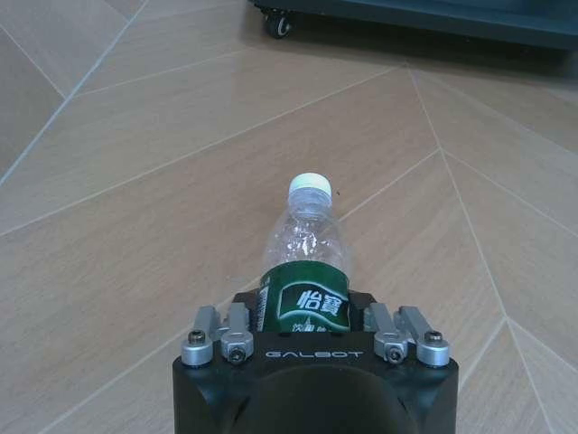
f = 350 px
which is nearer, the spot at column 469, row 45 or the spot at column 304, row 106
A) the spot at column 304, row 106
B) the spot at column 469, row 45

A)

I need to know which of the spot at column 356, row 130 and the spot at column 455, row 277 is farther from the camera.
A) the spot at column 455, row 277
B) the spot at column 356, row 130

B)

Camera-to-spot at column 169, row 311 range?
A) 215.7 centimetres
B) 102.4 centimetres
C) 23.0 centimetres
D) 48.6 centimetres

C)

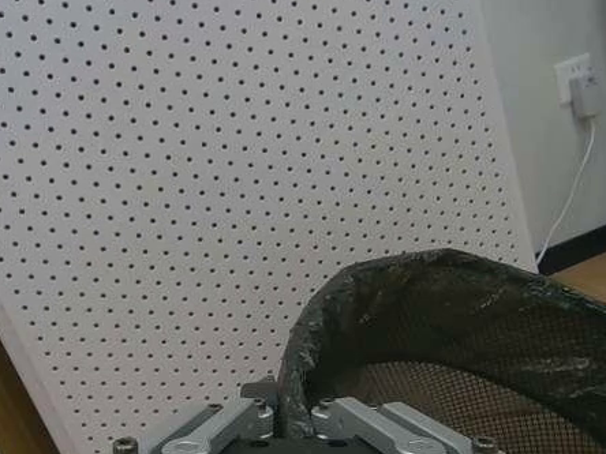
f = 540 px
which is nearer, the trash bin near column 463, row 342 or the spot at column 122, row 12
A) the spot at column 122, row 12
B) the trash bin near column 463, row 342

B)

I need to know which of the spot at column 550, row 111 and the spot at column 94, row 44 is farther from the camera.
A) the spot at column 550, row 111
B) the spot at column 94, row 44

A)

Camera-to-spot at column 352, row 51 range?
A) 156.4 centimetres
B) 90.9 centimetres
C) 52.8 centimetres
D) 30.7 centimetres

C)

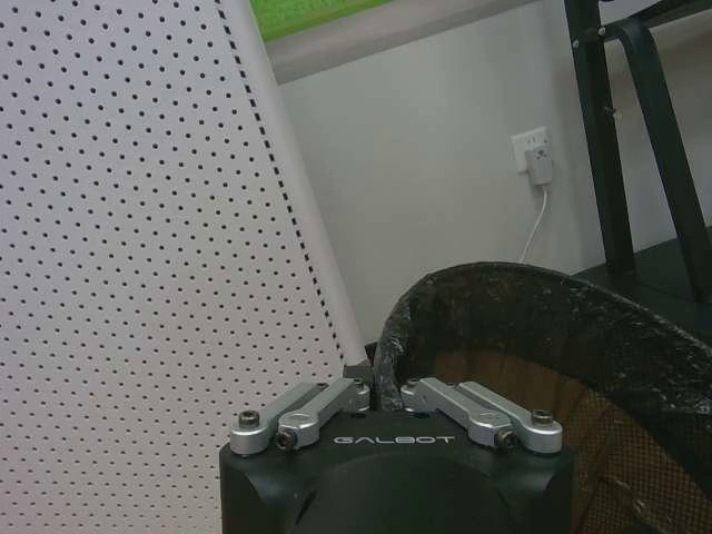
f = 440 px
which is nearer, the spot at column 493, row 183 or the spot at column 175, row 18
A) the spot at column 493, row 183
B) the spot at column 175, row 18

B)

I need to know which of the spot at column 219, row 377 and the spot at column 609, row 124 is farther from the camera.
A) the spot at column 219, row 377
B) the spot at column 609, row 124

B)

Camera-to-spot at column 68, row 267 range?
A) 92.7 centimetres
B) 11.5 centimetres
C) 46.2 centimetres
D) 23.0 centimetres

C)

